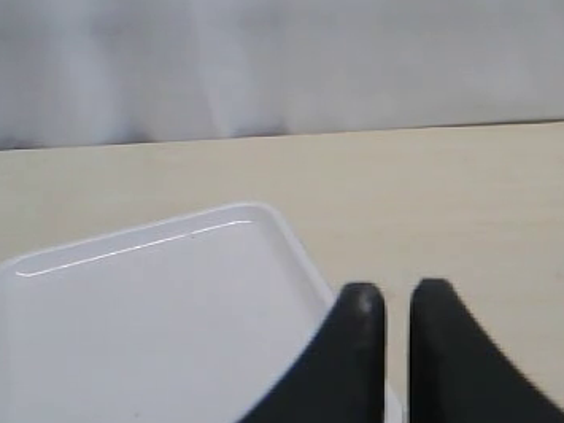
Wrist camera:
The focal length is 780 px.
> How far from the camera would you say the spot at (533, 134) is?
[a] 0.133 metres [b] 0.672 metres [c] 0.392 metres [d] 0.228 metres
b
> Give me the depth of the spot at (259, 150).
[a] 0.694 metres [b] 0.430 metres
a
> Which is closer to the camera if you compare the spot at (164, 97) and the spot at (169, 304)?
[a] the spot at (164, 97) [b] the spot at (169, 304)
b
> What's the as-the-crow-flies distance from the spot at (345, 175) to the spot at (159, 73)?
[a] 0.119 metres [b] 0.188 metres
b
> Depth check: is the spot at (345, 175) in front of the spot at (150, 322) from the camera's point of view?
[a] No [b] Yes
a
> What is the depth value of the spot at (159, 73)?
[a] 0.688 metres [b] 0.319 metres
a
